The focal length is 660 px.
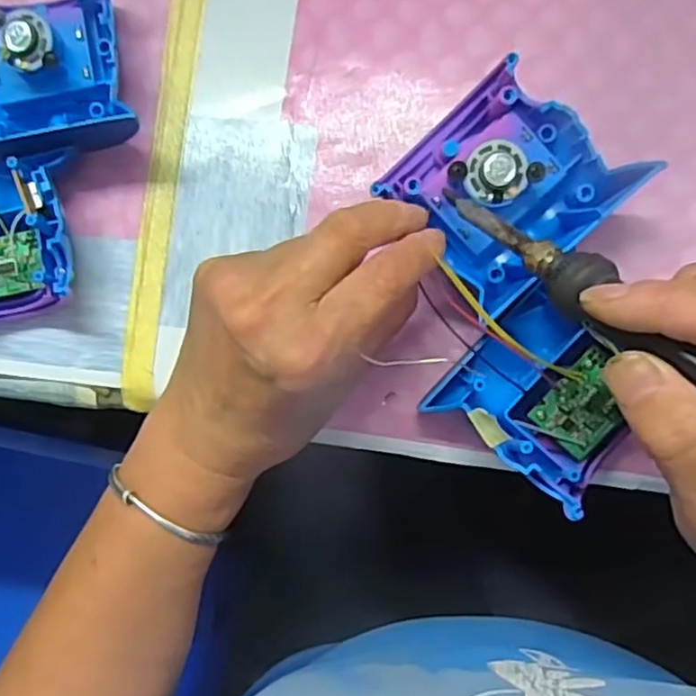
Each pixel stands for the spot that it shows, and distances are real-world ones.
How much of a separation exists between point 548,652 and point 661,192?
8.82 inches

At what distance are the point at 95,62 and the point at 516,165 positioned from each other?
0.207 m

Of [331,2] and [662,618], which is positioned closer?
[331,2]

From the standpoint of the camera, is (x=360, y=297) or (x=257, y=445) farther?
(x=257, y=445)

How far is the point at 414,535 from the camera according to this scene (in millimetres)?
442

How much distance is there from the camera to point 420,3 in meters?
0.345

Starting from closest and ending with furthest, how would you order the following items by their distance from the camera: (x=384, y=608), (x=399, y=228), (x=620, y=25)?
(x=399, y=228)
(x=620, y=25)
(x=384, y=608)

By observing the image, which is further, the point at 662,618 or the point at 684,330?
the point at 662,618

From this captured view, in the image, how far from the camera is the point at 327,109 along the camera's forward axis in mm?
341

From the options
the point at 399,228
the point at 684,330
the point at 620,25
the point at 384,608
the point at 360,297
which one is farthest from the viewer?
the point at 384,608

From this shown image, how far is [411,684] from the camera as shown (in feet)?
0.846

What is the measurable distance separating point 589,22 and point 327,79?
0.411 feet

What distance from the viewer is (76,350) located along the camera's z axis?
33.8cm

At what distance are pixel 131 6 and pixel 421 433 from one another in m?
0.267

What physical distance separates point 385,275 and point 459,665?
0.170m

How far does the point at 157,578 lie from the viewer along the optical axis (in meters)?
0.286

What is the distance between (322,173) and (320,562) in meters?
0.249

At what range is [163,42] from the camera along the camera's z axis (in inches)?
13.74

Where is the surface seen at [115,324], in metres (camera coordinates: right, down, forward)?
(-0.122, -0.012, 0.337)

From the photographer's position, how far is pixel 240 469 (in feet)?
0.942

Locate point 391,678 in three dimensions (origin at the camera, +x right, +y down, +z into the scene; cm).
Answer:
(1.7, 13.5, 26.1)

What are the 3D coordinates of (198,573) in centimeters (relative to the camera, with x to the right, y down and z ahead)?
(-7.2, 10.9, 30.4)

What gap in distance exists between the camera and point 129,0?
352 mm
